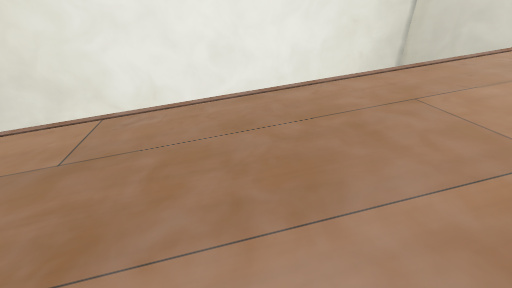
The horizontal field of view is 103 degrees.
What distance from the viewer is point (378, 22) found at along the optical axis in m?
2.370

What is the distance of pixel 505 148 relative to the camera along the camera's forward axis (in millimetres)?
181

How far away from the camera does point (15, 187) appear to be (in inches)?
7.99

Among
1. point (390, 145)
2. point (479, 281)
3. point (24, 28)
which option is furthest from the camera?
point (24, 28)

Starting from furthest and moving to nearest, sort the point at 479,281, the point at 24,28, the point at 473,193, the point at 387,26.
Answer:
1. the point at 387,26
2. the point at 24,28
3. the point at 473,193
4. the point at 479,281

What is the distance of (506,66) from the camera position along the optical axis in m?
0.347

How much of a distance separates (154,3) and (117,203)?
230.8 cm

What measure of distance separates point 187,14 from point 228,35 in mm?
420

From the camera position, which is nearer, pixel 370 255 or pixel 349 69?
pixel 370 255

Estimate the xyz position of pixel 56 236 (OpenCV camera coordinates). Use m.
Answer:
(-0.145, 0.067, 0.150)

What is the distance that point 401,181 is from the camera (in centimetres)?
16.1

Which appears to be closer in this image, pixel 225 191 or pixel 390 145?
pixel 225 191

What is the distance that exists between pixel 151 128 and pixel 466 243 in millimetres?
321

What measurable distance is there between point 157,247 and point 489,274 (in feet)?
0.608

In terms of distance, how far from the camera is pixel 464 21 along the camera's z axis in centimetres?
191.8

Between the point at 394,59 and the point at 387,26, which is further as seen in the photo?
the point at 394,59

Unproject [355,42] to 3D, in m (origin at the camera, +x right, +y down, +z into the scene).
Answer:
(1.176, -1.199, 2.438)

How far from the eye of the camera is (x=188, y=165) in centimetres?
20.5

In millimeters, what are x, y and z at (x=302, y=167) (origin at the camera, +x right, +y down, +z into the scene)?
(42, 21, 186)

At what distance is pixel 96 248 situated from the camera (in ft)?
0.455

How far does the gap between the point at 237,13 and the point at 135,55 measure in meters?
1.099

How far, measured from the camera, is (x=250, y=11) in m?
2.060

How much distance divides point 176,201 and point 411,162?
0.659ft
